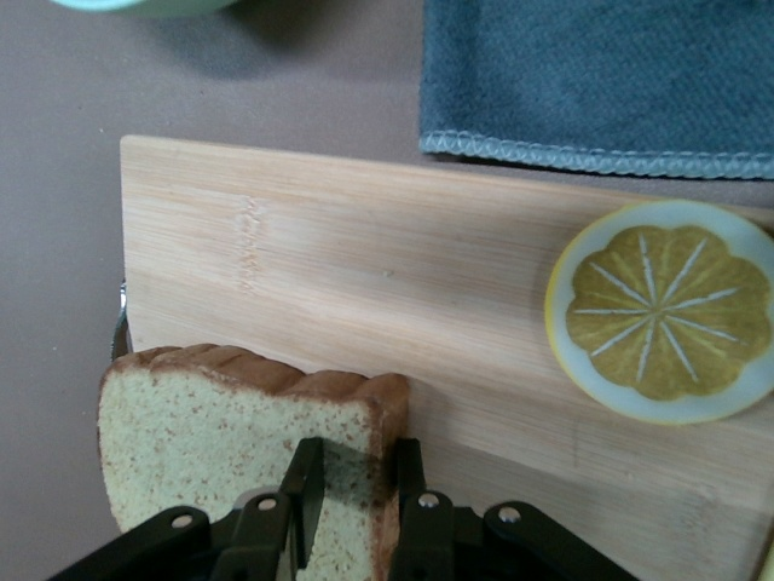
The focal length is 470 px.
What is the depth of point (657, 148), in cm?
12.2
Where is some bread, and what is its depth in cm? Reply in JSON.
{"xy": [202, 423], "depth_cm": 17.5}
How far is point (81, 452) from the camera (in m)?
0.267
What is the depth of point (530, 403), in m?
0.142
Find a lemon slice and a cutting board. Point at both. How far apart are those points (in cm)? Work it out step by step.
Lemon slice: pixel (659, 303), depth ≈ 11.9 cm
Cutting board: pixel (310, 260), depth ≈ 16.5 cm
Difference across the image ≈ 9.8 cm
Depth difference = 16.5 - 11.9 = 4.6 cm
Straight-line distance = √(difference across the image² + depth difference²) = √(9.8² + 4.6²) = 10.8 cm
